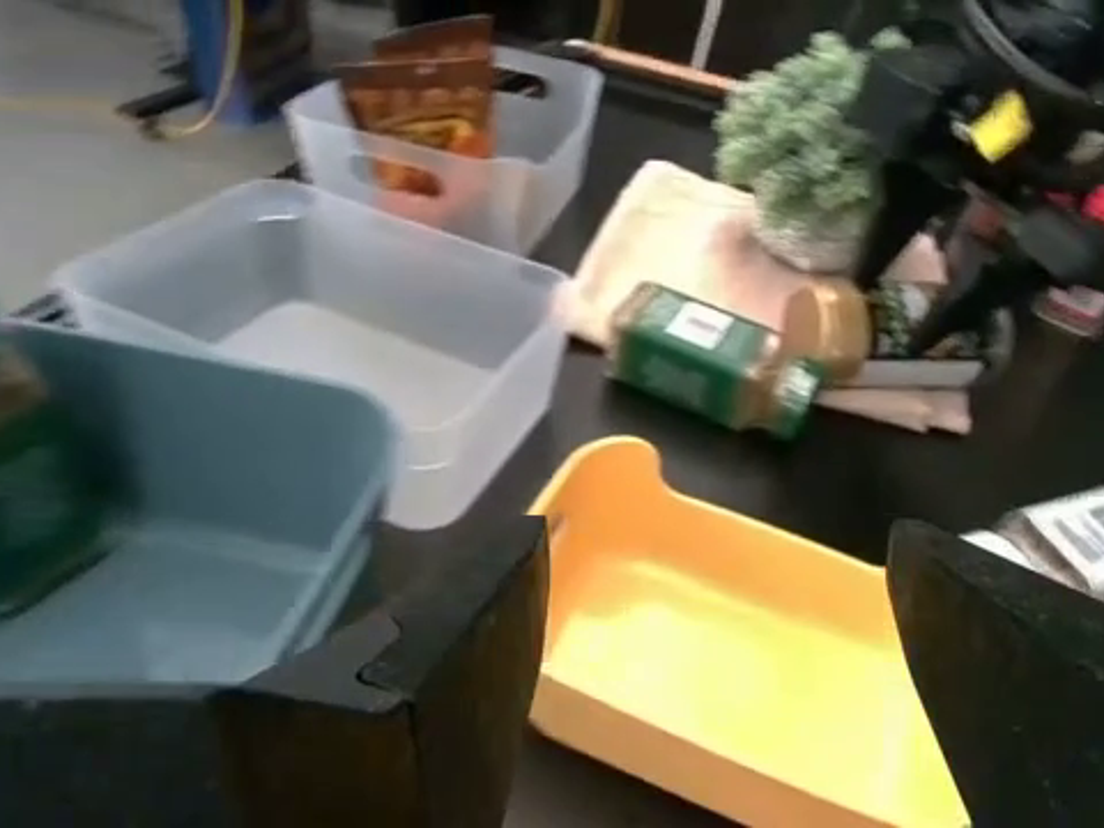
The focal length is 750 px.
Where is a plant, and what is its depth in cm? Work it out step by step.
Pixel: (792, 150)
Opposite edges: (787, 59), (801, 224)
Span in pixels = sqrt((801 - 787)**2 + (224 - 59)**2) = 166 px
Physical span ~ 10.5 cm
Distance from the camera = focal length * physical span / span in pixels = 750 * 10.5 / 166 = 47.4 cm
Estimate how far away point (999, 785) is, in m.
0.077
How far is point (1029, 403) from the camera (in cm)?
44.2
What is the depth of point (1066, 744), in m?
0.067
